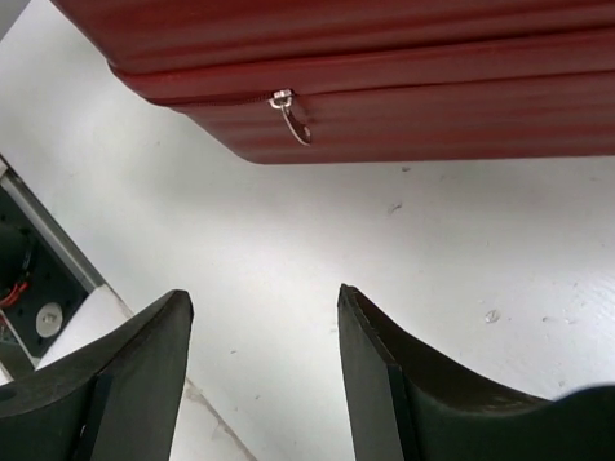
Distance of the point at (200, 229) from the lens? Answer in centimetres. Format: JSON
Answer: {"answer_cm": 38.8}
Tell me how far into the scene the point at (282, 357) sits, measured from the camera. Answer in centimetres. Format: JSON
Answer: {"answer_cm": 33.0}
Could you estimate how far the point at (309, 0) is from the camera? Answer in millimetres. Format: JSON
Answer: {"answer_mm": 180}
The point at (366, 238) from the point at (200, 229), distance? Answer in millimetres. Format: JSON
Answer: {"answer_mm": 132}
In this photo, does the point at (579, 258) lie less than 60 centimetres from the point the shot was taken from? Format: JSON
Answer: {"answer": true}
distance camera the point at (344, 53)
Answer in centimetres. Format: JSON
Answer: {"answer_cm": 20.3}
